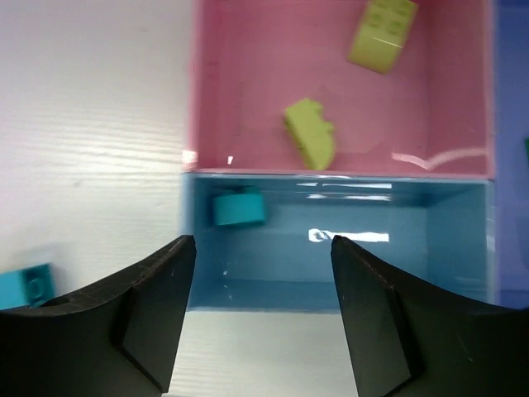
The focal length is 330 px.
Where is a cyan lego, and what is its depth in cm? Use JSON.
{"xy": [25, 287], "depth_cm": 21.7}
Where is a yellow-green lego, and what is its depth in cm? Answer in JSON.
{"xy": [386, 21], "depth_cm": 22.5}
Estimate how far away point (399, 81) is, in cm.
24.1
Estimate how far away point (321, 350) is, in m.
0.238
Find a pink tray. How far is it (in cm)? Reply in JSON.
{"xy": [417, 120], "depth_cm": 24.1}
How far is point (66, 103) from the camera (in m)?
0.249
